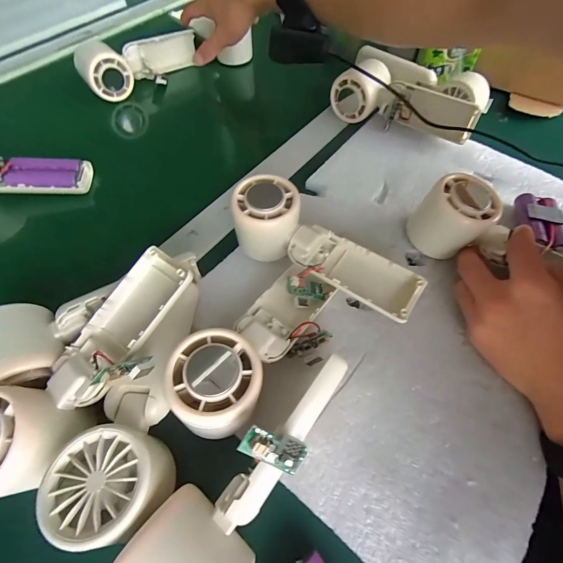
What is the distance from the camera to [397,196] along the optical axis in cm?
32.5

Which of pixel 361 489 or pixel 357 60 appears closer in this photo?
pixel 361 489

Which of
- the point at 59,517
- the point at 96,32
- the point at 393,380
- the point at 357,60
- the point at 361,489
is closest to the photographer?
the point at 59,517

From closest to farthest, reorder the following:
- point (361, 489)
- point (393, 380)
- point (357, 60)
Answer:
point (361, 489) → point (393, 380) → point (357, 60)

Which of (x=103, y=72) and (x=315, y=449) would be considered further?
(x=103, y=72)

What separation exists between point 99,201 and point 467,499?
67.3 centimetres

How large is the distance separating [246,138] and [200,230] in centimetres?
32.7

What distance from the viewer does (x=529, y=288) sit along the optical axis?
20.2 centimetres

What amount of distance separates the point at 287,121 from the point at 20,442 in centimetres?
55.6

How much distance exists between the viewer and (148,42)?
426 mm

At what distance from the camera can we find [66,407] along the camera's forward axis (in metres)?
0.189

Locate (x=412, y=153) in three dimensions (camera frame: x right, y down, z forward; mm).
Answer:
(151, -147, 360)

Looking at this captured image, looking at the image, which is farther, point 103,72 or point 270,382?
point 103,72

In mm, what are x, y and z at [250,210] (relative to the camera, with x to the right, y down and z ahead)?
(-24, -55, 245)

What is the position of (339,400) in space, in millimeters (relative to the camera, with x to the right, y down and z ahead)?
(41, 85, 223)

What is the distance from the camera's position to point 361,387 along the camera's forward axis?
228 millimetres

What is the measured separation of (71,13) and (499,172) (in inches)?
28.34

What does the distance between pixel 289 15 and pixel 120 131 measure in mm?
277

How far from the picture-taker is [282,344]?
0.723 feet

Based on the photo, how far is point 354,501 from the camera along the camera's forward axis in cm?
19.4

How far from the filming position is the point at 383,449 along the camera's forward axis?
0.209 m

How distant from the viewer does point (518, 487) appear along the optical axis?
0.200m

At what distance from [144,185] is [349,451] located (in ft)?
1.933
